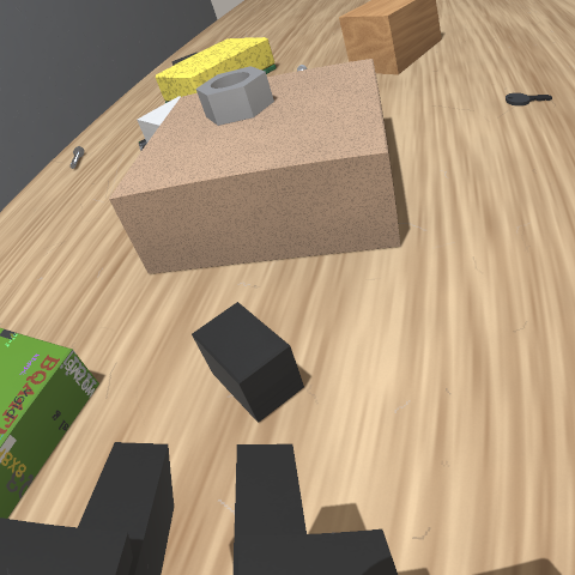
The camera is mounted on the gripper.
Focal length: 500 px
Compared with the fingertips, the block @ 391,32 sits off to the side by 13.9 centimetres right.
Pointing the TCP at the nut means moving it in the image up.
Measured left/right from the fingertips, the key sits 22.3 centimetres right.
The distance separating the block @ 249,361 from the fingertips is 7.3 centimetres.
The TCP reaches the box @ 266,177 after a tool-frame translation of 1.9 centimetres right, 6.2 centimetres up and 14.0 centimetres forward.
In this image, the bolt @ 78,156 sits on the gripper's left.
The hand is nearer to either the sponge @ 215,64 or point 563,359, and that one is point 563,359.
